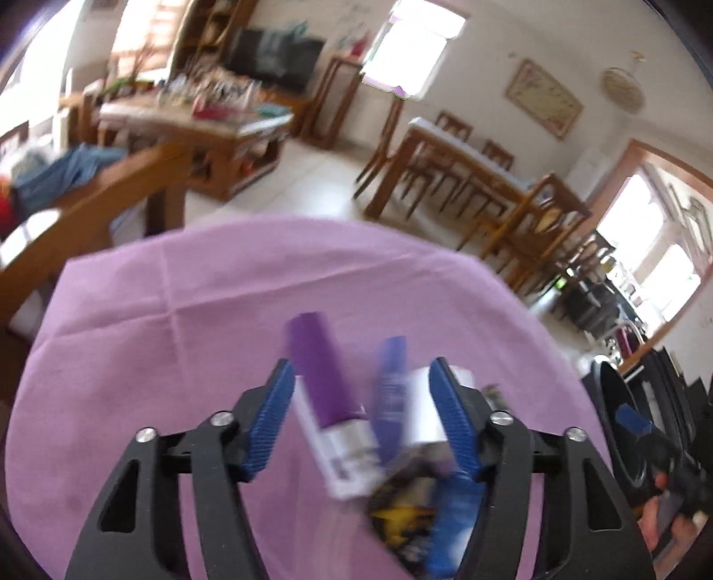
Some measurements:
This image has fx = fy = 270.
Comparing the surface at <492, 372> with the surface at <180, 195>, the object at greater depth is the surface at <180, 195>.
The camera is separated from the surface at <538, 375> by 262 mm.
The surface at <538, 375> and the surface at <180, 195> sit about 1037 mm from each other.
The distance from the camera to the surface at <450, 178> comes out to 2771 mm.
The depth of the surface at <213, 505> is 43 mm.
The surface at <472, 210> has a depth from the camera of 3170 mm.
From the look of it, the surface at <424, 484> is 124 mm from the camera.
